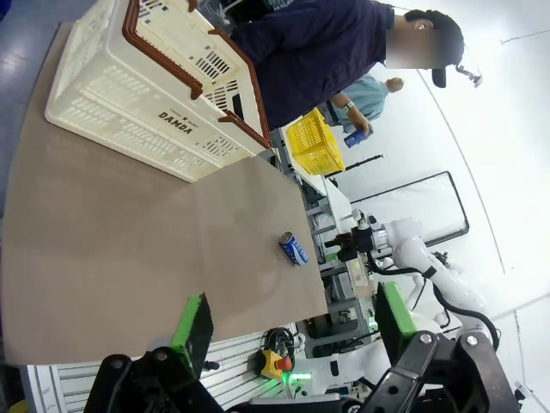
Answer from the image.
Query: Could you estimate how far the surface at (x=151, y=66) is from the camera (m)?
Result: Around 0.348 m
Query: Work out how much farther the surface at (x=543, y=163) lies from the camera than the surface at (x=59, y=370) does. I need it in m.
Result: Around 2.952 m
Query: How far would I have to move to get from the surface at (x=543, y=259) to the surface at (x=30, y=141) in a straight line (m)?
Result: Around 4.994 m
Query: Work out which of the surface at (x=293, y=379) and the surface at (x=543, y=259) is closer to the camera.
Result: The surface at (x=293, y=379)
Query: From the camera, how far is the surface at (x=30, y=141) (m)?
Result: Around 0.338 m
